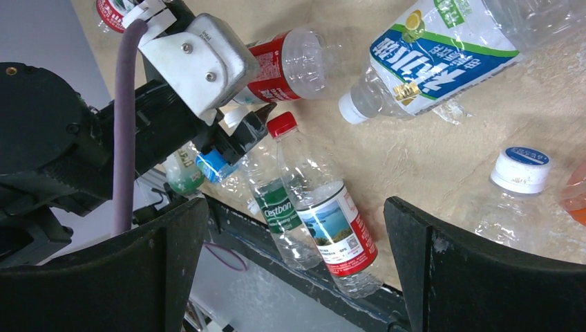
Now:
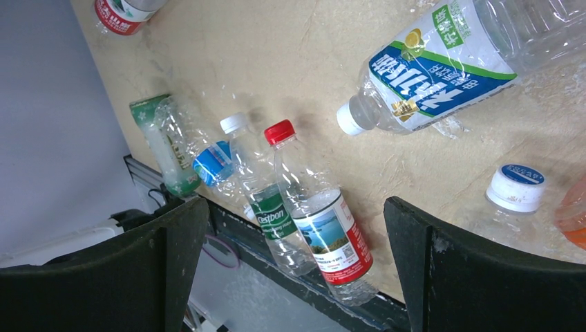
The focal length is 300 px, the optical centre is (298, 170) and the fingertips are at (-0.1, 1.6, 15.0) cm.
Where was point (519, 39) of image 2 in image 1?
[521, 13]
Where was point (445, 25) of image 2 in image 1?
[445, 4]
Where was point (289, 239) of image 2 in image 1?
[295, 234]
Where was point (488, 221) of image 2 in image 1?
[494, 207]
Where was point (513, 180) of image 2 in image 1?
[517, 162]
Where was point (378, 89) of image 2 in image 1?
[379, 74]
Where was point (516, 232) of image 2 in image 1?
[522, 217]
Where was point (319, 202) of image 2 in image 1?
[322, 194]
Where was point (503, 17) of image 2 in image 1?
out of view
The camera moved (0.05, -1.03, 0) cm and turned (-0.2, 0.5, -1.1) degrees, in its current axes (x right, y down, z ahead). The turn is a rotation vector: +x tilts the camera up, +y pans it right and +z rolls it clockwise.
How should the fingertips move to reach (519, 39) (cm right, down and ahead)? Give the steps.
Match in image 1: (521, 13)
Lens distortion: small
Corrected for the turn = (521, 13) rotated by (0.2, -0.5, 1.1) degrees = (520, 17)
Disparity in y = 17 − 39 = -22 px
Pixels from centre = 17 − 170 = -153 px
Depth = (focal length × move down − pixels from centre × move ahead) / disparity = (300 × (-1.03) − (-153) × 0) / (-22) = (-309 − 0) / (-22) = -309 / (-22) = 14.0 cm
Right of the camera ≈ 10.5 cm
Down from the camera ≈ -6.2 cm
From the fingertips = (right, down, depth) − fingertips = (10.5, -6.2, 14.0) − (-0.1, 1.6, 15.0) = (10.6, -7.8, -1.0) cm
Between the fingers? no
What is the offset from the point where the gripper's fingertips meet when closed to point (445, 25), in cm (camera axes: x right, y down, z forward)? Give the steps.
Match in image 1: (445, 4)
Lens distortion: small
Corrected for the turn = (445, 4) rotated by (0.2, -0.5, 1.1) degrees = (445, 6)
Disparity in y = 6 − 25 = -19 px
Pixels from centre = 6 − 170 = -164 px
Depth = (focal length × move down − pixels from centre × move ahead) / disparity = (300 × (-1.03) − (-164) × 0) / (-19) = (-309 − 0) / (-19) = -309 / (-19) = 16.3 cm
Right of the camera ≈ 8.1 cm
Down from the camera ≈ -8.0 cm
From the fingertips = (right, down, depth) − fingertips = (8.1, -8.0, 16.3) − (-0.1, 1.6, 15.0) = (8.2, -9.6, 1.3) cm
Between the fingers? no
